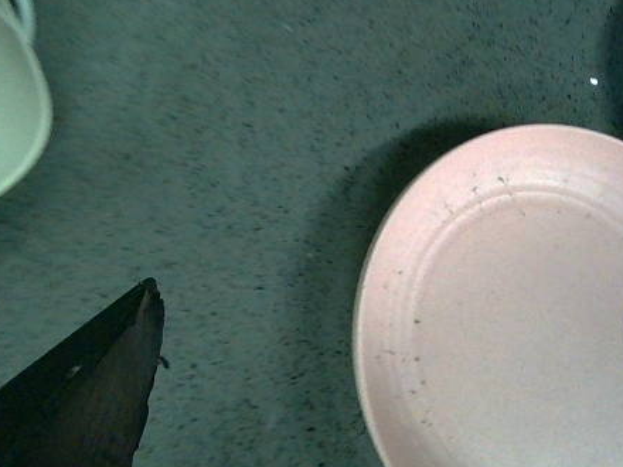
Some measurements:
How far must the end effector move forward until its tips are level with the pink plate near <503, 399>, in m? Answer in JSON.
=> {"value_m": 0.115}
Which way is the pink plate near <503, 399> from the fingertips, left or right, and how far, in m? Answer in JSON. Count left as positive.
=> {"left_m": -0.072}
